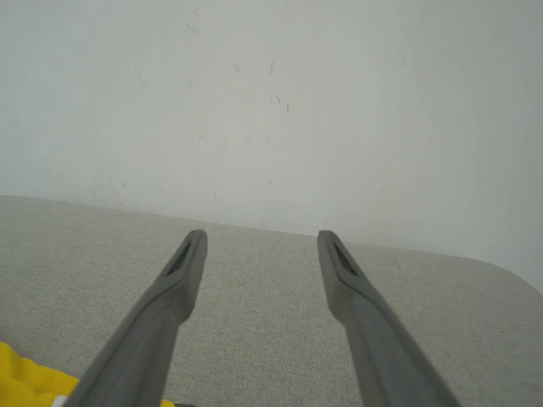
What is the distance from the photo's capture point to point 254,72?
0.512 m

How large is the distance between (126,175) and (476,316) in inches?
27.80

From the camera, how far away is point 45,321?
0.260 m

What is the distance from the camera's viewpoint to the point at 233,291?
0.321m

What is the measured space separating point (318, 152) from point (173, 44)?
0.344 meters

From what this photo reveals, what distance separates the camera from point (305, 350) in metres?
0.257

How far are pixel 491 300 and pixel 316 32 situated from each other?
1.569 feet

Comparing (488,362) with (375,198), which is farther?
(375,198)

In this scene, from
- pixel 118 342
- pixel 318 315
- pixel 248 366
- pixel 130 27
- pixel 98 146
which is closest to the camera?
pixel 118 342

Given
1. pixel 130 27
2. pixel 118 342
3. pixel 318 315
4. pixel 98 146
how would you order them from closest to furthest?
pixel 118 342, pixel 318 315, pixel 130 27, pixel 98 146

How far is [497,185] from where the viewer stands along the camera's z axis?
0.529 meters

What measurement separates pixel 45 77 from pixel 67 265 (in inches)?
19.53

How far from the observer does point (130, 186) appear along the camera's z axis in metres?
0.673

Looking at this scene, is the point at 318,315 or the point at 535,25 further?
the point at 535,25

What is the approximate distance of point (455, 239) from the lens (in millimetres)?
589

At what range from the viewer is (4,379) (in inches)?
7.63

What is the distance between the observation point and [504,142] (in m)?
0.496

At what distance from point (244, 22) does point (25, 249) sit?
491mm

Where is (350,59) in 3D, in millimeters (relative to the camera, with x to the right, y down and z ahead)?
(135, -249, 480)

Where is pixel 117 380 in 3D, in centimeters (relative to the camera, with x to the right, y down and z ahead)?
(-3.1, 3.5, 5.4)

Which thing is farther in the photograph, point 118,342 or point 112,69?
point 112,69

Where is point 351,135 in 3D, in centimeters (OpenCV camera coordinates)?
(15.2, -13.0, 53.6)

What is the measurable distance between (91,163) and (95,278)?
0.454 metres
